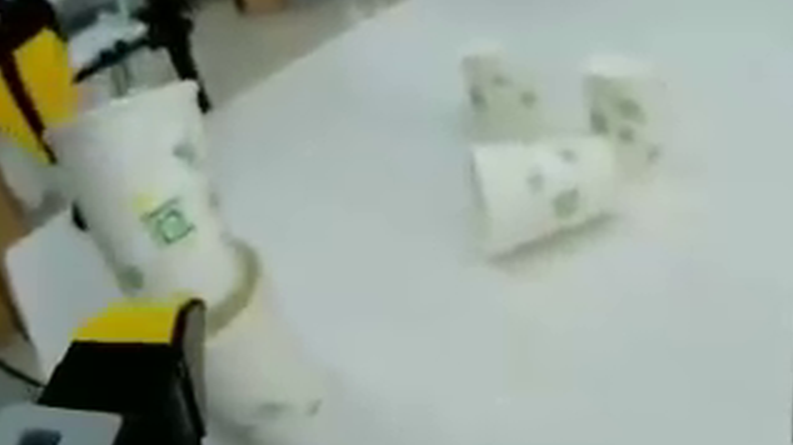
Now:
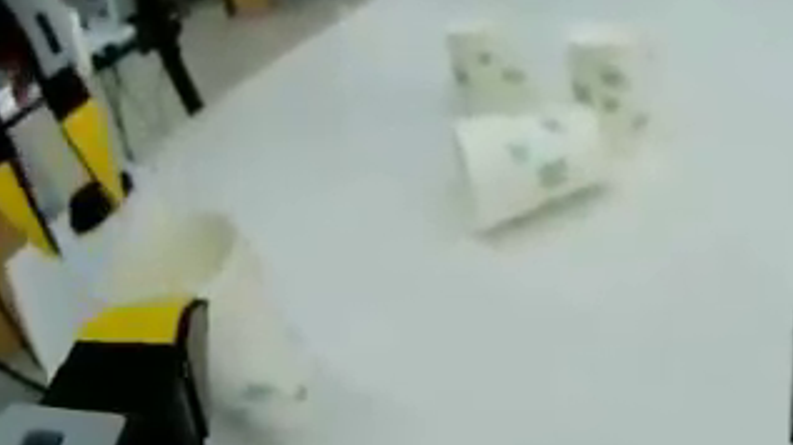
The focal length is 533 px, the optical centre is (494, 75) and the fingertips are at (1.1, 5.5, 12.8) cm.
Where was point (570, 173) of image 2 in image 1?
[584, 202]
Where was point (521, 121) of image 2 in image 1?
[536, 149]
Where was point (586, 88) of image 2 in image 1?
[603, 119]
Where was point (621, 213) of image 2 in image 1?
[634, 242]
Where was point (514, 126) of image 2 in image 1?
[529, 154]
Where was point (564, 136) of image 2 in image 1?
[578, 166]
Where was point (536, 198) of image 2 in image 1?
[549, 226]
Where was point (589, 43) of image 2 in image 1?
[607, 74]
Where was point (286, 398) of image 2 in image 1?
[298, 414]
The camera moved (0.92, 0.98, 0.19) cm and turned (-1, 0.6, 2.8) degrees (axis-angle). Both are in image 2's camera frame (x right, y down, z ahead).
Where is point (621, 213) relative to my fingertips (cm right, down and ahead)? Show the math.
In image 1: (634, 242)
Lens distortion: too large to triangulate
Depth by eye ≈ 30.2 cm
Right of the camera ≈ 7.5 cm
Down from the camera ≈ 8.2 cm
From the fingertips = (right, down, depth) - fingertips = (7.5, 8.2, 30.2) - (1.1, 5.5, 12.8) = (6.4, 2.7, 17.4) cm
Is that point where the fingertips would close? no
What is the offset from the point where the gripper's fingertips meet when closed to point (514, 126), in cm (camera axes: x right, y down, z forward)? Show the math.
In image 1: (529, 154)
Lens distortion: small
With the camera's turn undone = (529, 154) rotated by (1, -0.6, -2.8) degrees = (527, 143)
Disparity in y = 143 - 126 = 17 px
Pixels from centre = 143 - 75 = 68 px
Depth = (focal length · move down - pixels from centre · move ahead) / disparity = (533 · 0.98 - 68 · 0.19) / 17 = (522.34 - 12.92) / 17 = 509.42 / 17 = 30.0 cm
Right of the camera = (x - centre x) · depth / focal length = (514 - 494) · 30.0 / 533 = 1.1 cm
Down from the camera = (y - centre y) · depth / focal length = (126 - 75) · 30.0 / 533 = 2.9 cm
From the fingertips = (right, down, depth) - fingertips = (1.1, 2.9, 30.0) - (1.1, 5.5, 12.8) = (0.0, -2.6, 17.2) cm
Is that point where the fingertips would close? no
